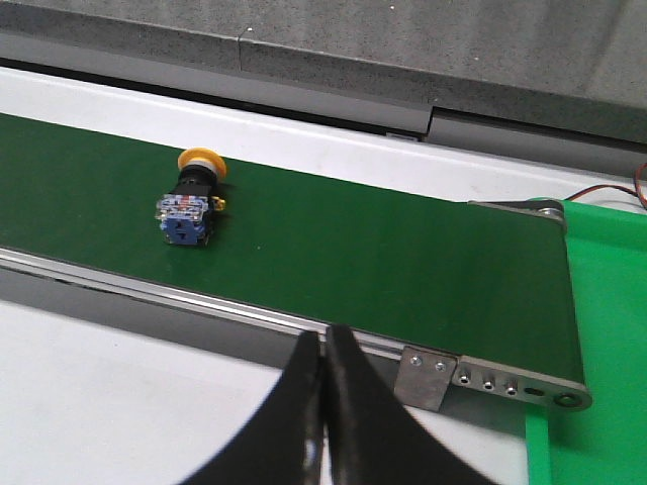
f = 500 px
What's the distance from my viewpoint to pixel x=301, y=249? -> 37 cm.
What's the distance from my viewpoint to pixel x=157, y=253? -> 35 cm.
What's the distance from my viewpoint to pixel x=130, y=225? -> 37 cm.
